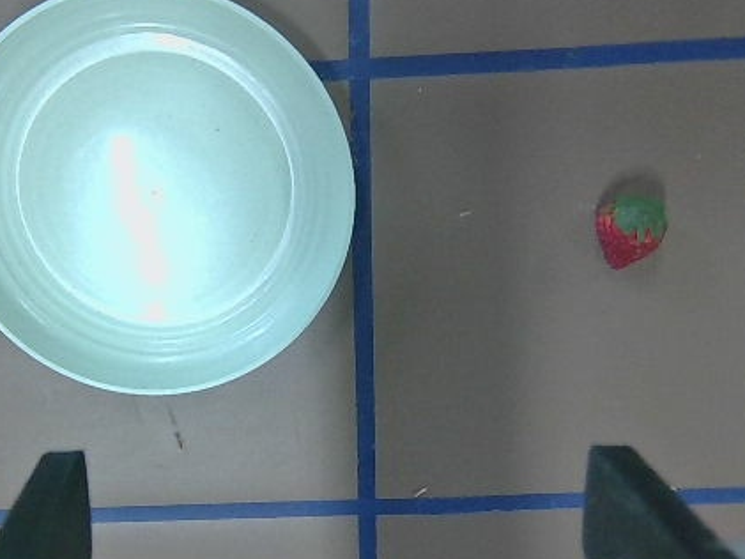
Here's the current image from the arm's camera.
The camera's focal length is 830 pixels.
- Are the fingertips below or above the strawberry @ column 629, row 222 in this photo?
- Below.
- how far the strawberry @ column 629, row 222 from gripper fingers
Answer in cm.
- 27.9 centimetres.
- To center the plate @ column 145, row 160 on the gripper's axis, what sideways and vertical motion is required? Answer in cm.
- Left: 8.0 centimetres; up: 4.0 centimetres.
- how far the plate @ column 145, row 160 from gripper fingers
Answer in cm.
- 26.9 centimetres.
